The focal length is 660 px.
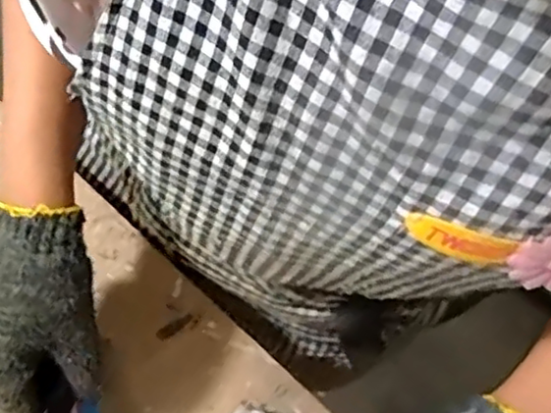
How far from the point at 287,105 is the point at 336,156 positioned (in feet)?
0.092

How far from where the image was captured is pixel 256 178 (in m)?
0.285

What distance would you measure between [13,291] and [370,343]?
271mm

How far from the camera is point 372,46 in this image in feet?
0.708

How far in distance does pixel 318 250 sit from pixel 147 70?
0.122m

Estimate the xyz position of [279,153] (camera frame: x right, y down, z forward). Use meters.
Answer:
(0.001, -0.022, 0.269)

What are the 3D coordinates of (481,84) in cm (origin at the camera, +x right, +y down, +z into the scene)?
(6.1, -3.7, 21.1)

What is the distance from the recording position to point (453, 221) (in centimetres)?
25.5

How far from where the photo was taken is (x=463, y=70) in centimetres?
21.2

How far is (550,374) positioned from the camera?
40.1 cm

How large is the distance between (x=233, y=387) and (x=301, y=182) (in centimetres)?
27.9

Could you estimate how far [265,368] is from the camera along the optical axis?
0.521 meters

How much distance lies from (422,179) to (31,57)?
0.250 metres

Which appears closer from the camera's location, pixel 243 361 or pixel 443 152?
pixel 443 152

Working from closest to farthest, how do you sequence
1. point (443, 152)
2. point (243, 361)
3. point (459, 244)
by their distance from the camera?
point (443, 152)
point (459, 244)
point (243, 361)

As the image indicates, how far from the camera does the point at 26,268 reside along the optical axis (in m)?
0.351

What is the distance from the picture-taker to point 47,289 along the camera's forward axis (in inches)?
13.98

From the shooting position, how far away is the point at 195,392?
0.505 metres

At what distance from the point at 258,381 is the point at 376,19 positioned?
364 millimetres

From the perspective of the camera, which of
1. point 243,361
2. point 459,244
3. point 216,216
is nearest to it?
point 459,244

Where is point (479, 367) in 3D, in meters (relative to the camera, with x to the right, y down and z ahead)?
(0.379, 0.305, 1.323)

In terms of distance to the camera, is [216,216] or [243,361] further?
[243,361]
